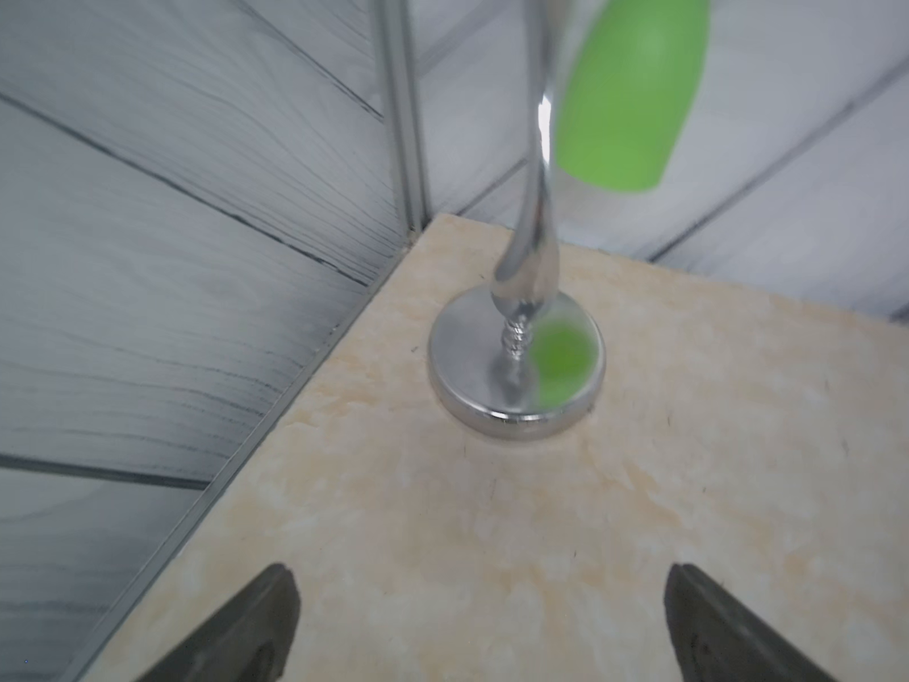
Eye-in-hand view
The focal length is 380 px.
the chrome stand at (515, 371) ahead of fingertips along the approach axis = 18.1 centimeters
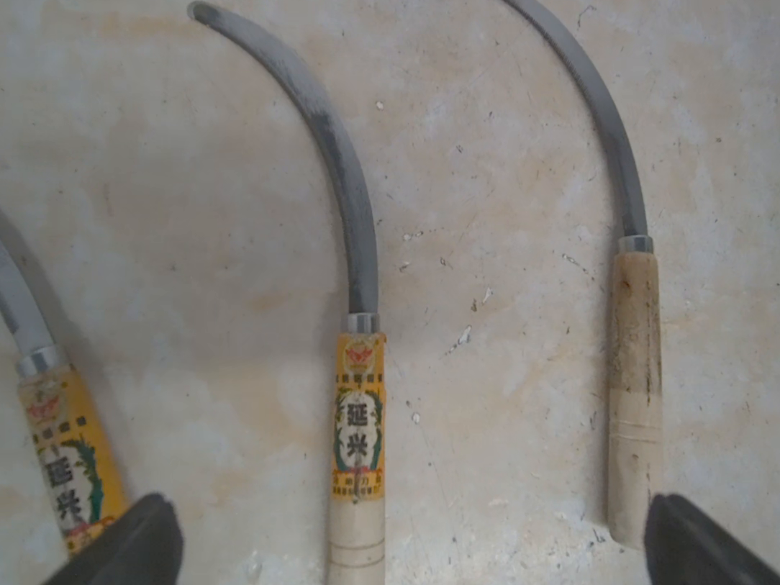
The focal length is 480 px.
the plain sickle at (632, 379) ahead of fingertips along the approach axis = 11.0 centimeters
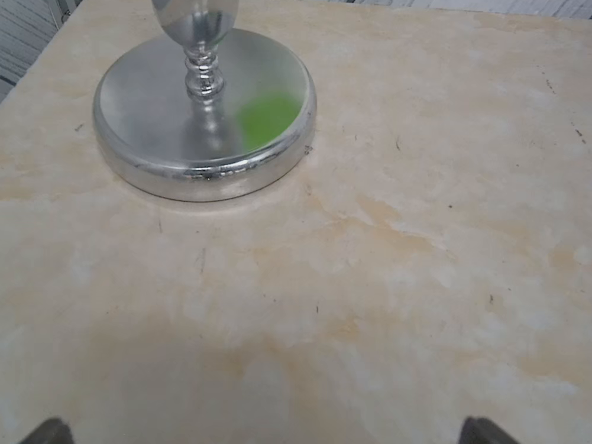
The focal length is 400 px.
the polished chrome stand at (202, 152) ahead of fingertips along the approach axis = 14.0 centimeters
